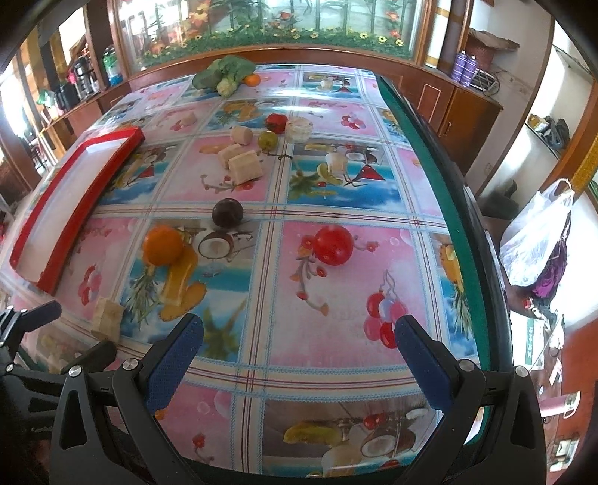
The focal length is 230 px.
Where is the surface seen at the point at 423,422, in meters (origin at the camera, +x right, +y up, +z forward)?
(0.089, -0.123, 0.109)

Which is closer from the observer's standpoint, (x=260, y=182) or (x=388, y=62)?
(x=260, y=182)

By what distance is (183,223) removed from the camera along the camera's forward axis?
205 mm

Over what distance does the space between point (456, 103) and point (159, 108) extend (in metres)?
1.379

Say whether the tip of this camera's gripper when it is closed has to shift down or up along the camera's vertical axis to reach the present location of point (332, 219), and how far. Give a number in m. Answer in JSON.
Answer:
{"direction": "up", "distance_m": 0.063}

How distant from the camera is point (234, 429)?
4.38 inches

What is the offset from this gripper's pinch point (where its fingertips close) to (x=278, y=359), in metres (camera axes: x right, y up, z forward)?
(-0.014, -0.038, 0.013)

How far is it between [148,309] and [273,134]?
0.229 metres

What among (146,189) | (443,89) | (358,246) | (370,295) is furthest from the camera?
(443,89)

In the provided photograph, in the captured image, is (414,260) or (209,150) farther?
(209,150)

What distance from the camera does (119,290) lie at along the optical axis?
16.4 centimetres

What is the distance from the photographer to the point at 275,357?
14.3 centimetres

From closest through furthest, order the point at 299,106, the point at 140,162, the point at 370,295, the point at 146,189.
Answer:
the point at 370,295
the point at 146,189
the point at 140,162
the point at 299,106

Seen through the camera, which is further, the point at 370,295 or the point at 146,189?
the point at 146,189

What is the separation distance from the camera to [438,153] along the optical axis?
268 millimetres

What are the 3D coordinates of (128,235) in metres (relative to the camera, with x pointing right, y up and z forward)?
(-0.181, 0.015, 0.197)

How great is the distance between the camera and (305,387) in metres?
0.130

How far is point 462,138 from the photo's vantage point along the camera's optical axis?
40.76 inches

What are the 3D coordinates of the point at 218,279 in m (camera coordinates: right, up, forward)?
(-0.063, -0.025, 0.175)

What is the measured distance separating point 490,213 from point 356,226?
1296mm

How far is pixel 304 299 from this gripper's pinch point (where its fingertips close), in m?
0.039

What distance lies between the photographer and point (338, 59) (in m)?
0.891

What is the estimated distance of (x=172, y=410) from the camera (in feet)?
0.374

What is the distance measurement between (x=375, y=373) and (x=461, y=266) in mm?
137

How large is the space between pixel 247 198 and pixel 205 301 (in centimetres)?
11.0

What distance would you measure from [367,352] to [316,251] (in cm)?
8.5

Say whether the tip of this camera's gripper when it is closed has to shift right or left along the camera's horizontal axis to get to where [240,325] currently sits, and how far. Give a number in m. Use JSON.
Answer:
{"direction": "left", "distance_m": 0.042}
